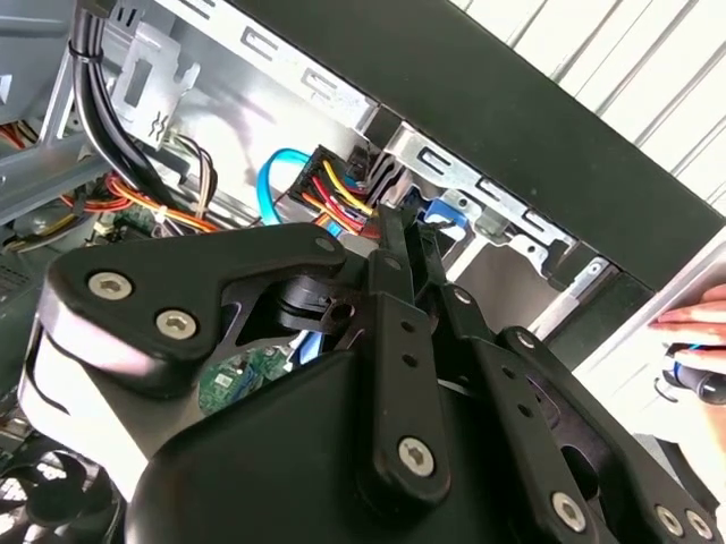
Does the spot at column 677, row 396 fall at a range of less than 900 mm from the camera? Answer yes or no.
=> yes
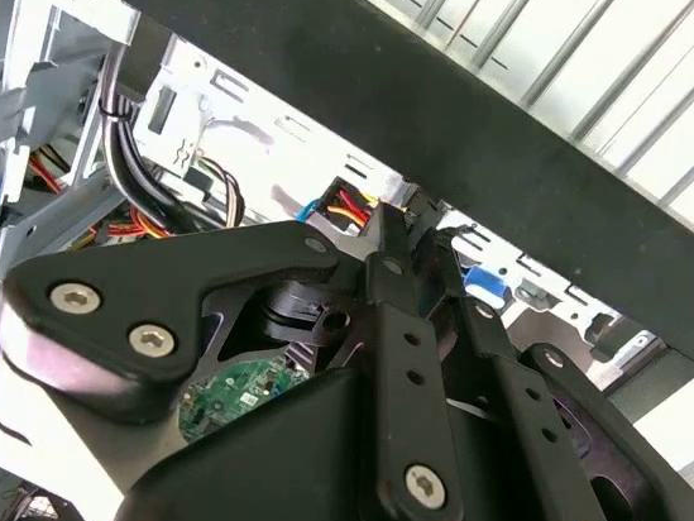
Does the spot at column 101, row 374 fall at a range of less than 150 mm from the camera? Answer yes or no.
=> yes
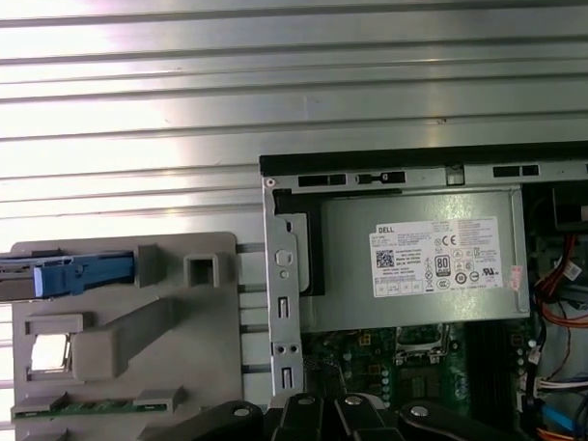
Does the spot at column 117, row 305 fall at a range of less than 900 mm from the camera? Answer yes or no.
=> yes
